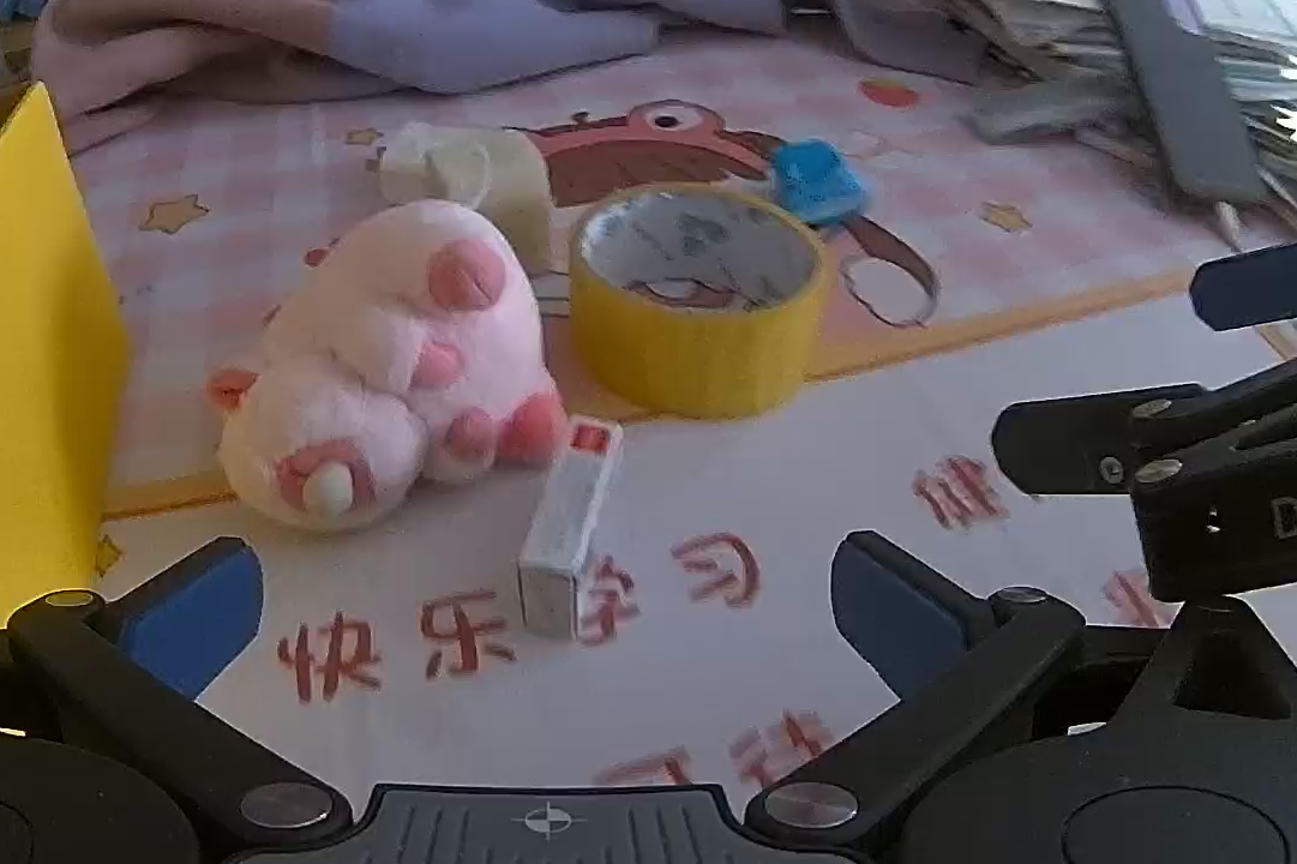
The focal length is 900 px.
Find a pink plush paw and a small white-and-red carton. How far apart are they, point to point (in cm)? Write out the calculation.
Pink plush paw: pixel (394, 363), depth ≈ 23.5 cm
Small white-and-red carton: pixel (572, 543), depth ≈ 22.0 cm
Offset across the image ≈ 6.5 cm
Depth offset = 23.5 - 22.0 = 1.5 cm
Distance = √(offset across the image² + depth offset²) = √(6.5² + 1.5²) = 6.7 cm
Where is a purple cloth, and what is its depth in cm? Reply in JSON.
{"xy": [430, 27], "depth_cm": 46.1}
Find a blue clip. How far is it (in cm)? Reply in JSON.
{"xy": [816, 183], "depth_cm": 37.3}
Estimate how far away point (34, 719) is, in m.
0.08
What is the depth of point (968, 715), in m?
0.07
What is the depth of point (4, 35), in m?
0.53
